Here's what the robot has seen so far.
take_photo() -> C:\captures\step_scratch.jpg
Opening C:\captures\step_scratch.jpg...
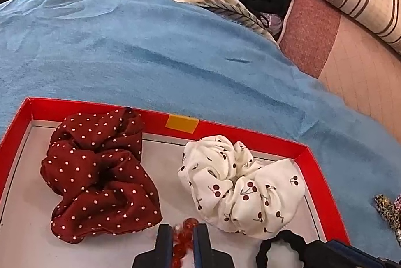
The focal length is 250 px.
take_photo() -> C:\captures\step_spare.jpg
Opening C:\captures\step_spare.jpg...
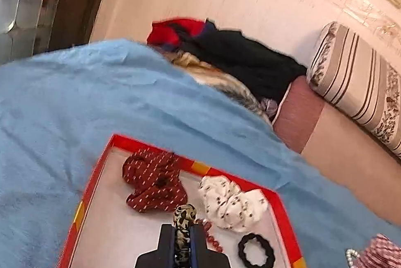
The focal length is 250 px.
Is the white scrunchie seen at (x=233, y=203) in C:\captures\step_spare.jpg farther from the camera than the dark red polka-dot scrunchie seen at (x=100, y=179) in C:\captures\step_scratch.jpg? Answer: yes
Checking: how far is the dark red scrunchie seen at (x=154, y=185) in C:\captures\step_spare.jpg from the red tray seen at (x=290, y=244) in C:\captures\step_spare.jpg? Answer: 20.0 cm
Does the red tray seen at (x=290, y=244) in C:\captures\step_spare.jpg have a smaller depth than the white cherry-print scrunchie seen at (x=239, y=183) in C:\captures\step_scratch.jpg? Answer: no
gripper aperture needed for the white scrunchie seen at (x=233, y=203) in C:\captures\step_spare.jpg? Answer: 8.2 cm
